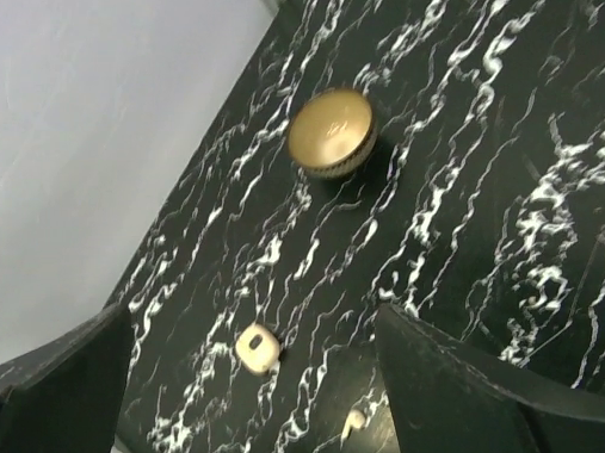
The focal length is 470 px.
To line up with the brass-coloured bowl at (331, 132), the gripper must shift right.
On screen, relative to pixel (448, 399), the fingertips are higher.
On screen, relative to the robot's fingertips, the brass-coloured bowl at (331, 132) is higher.
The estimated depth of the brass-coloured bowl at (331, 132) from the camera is 55.6cm.
